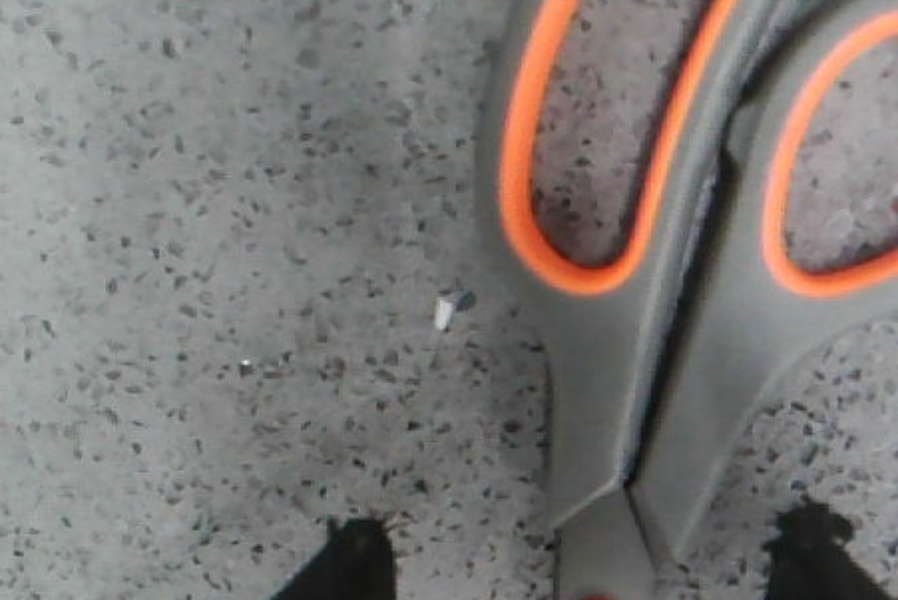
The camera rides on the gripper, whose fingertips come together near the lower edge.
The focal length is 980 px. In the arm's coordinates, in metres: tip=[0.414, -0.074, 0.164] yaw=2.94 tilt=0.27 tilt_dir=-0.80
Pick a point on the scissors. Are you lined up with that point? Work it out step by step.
Scissors: pixel (668, 359)
Where the gripper would land: (626, 486)
Error right in the image ≈ 0.004 m
Error up in the image ≈ 0.019 m
Image right, in the arm's axes = (cos(yaw), sin(yaw)) = (cos(2.94), sin(2.94)) = (-0.980, 0.200)
Image up, in the arm's axes = (-sin(yaw), cos(yaw)) = (-0.200, -0.980)
Move = error right × image right + error up × image up = 0.004 × (-0.980, 0.200) + 0.019 × (-0.200, -0.980) = (-0.008, -0.018) m
New position = tip + move = (0.414, -0.074) + (-0.008, -0.018) = (0.406, -0.092) m
Length of the move = √((-0.008)² + (-0.018)²) = 0.01970 m
Lined up (within 0.02 m)? 0.01970 < 0.02, so yes
